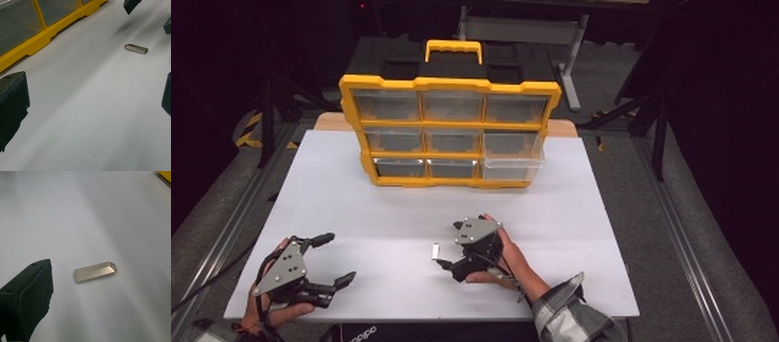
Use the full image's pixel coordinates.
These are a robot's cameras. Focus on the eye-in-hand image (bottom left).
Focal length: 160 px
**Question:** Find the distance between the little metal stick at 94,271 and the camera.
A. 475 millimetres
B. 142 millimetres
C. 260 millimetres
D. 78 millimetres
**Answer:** B.

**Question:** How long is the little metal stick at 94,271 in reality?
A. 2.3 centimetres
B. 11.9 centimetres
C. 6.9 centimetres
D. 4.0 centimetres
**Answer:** D.

